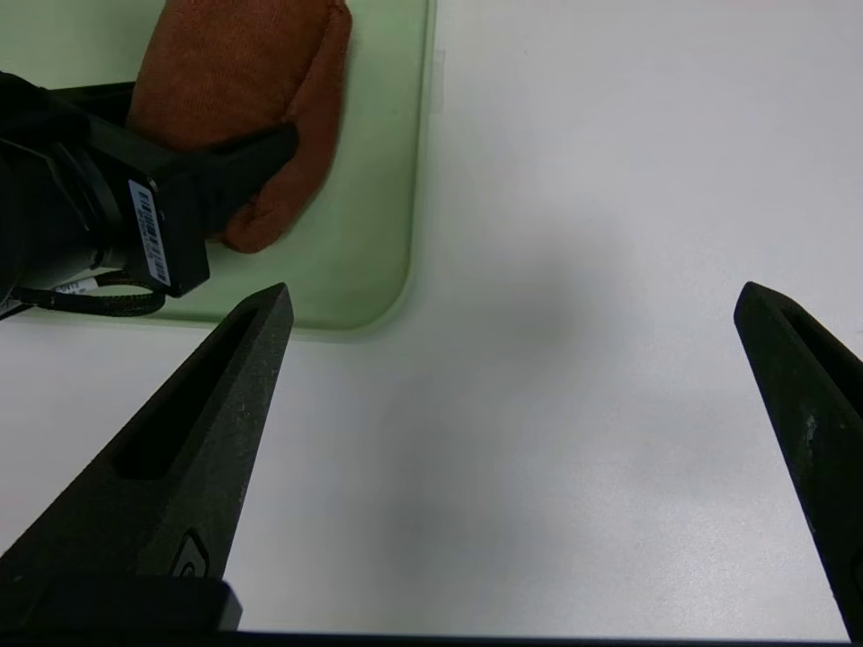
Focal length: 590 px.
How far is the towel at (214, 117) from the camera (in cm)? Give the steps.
True size ≈ 8.4 cm
Edges: (131, 109), (339, 131)
Apparent size = √((339 - 131)² + (131 - 109)²) = 209 px
Depth = focal length × true size / apparent size = 590 × 8.4 / 209 = 23.7 cm
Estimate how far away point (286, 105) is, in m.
0.24
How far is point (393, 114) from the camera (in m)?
0.28
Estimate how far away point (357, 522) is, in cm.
26.5
